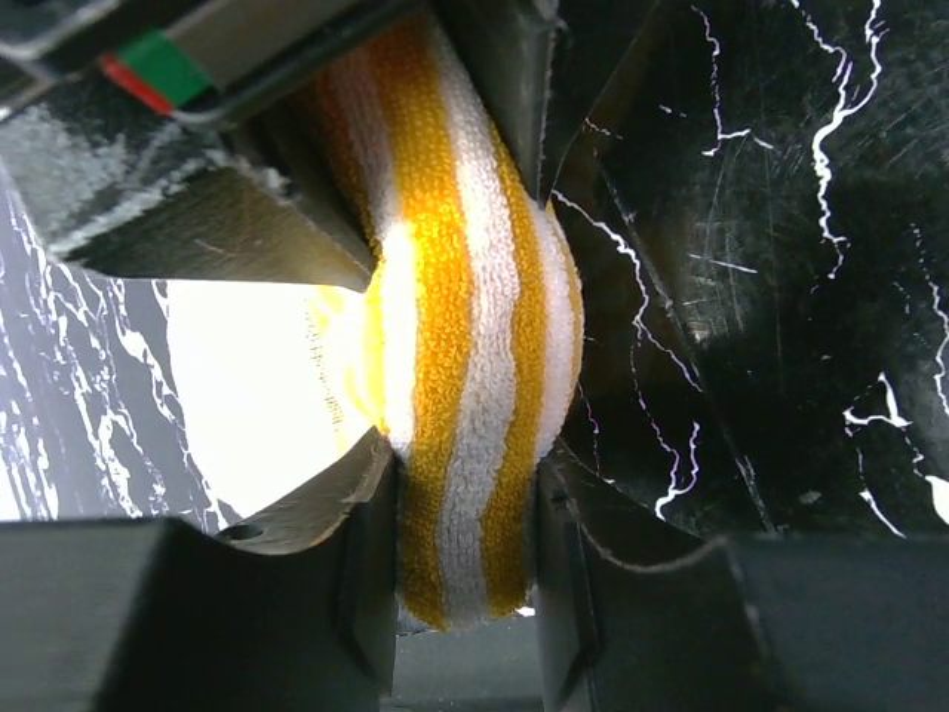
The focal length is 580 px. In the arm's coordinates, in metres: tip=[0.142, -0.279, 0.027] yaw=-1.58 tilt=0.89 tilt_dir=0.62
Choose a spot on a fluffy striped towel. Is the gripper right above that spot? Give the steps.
Fluffy striped towel: pixel (466, 359)
Where the gripper would land: (513, 418)
Gap right in the picture ≈ 0.025 m, after correcting for the viewing angle (in raw pixels, the point is left of the landing spot)
Gap up in the picture ≈ 0.027 m
Picture right, in the arm's axes = (cos(yaw), sin(yaw)) = (cos(-1.58), sin(-1.58)) = (-0.009, -1.000)
Picture up, in the arm's axes = (-sin(yaw), cos(yaw)) = (1.000, -0.009)
Move = gap right × picture right + gap up × picture up = 0.025 × (-0.009, -1.000) + 0.027 × (1.000, -0.009) = (0.027, -0.025) m
Goal = tip + move = (0.142, -0.279) + (0.027, -0.025) = (0.169, -0.304) m
Length of the move = √(0.027² + (-0.025)²) = 0.037 m
Lined up (within 0.02 m)? 0.037 ≥ 0.02, so no
